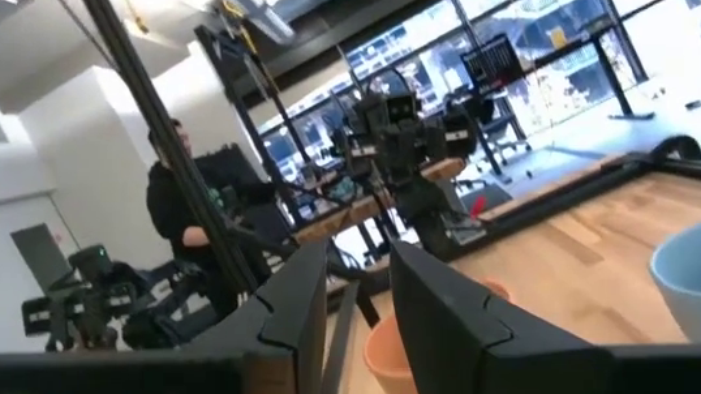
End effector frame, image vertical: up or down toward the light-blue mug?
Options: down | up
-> down
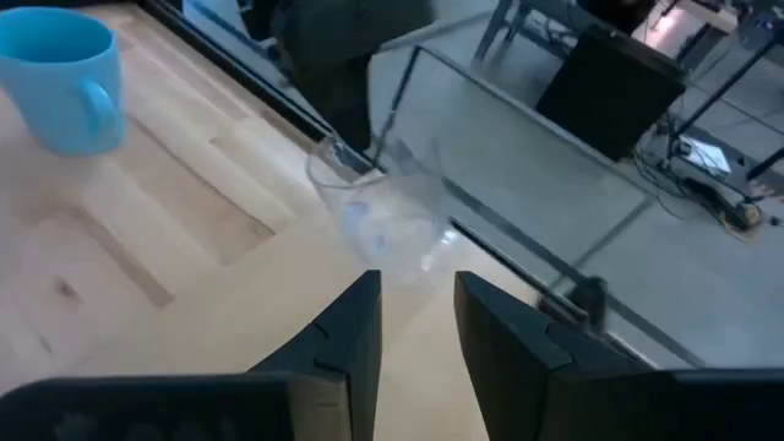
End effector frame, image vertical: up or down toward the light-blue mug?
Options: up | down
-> up
